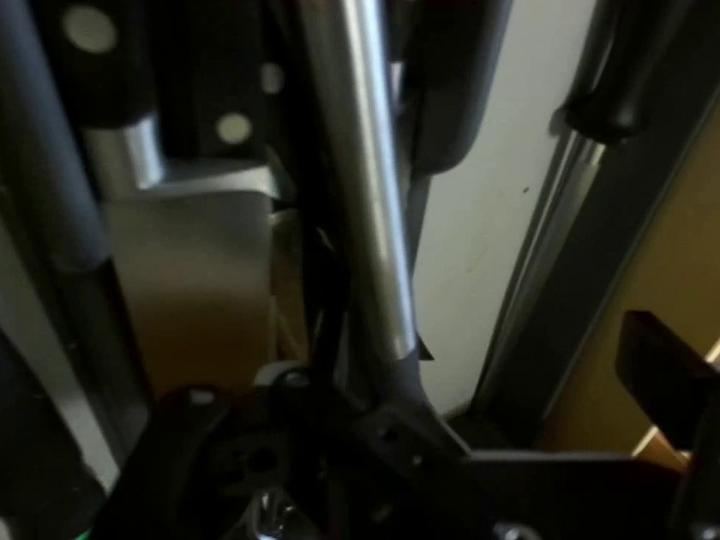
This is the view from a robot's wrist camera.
How far is the surface at [331, 504] from where the picture was taken? 0.099m
How far is the surface at [164, 274] from me, looking through this camera? 0.137m
What's the range from the camera to the surface at [656, 176]? 0.216m
Checking: how far is the surface at [293, 238] from my camera right now? 0.168m
